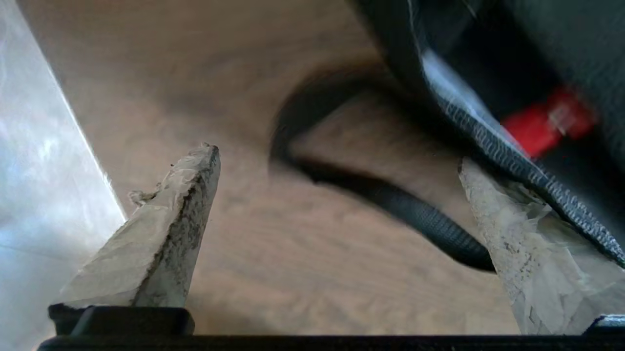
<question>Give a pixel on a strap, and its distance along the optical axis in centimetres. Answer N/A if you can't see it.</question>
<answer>column 420, row 209, 26.3cm</answer>
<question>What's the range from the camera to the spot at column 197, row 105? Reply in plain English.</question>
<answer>That's 31.1cm.</answer>
